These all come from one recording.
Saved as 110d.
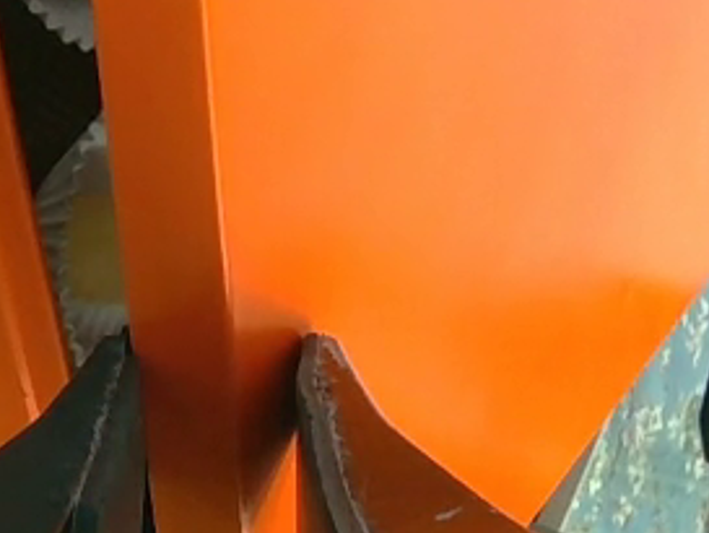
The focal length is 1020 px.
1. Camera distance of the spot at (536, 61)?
8 inches
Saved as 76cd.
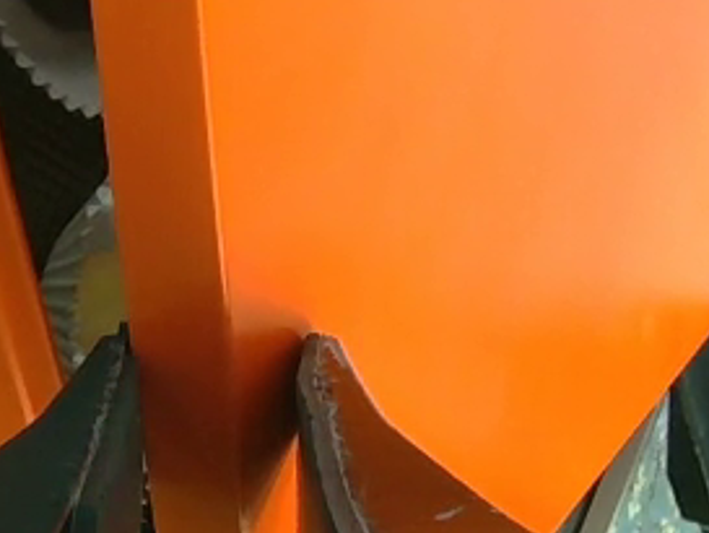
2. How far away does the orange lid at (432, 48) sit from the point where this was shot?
7 inches
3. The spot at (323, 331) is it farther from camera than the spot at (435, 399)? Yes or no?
no
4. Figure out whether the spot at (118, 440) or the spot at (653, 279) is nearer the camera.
the spot at (118, 440)
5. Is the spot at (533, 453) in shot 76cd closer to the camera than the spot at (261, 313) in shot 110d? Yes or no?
no
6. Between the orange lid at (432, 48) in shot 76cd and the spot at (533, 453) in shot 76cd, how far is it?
4 inches
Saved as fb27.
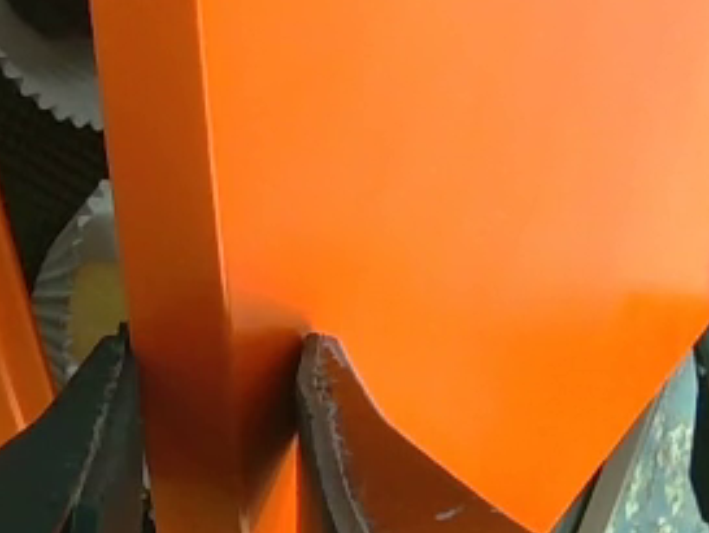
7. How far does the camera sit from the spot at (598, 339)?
10 inches
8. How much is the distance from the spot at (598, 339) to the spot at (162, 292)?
6 inches
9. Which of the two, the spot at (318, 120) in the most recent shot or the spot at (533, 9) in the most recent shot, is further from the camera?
the spot at (533, 9) in the most recent shot
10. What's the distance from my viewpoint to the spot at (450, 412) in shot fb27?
7 inches
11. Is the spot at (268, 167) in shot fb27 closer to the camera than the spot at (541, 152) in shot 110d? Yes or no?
yes
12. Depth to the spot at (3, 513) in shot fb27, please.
3 inches
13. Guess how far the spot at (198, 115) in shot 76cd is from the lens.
5 inches
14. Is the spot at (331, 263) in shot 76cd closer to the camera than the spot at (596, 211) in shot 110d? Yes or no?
yes
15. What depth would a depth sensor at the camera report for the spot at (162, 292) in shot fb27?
5 inches
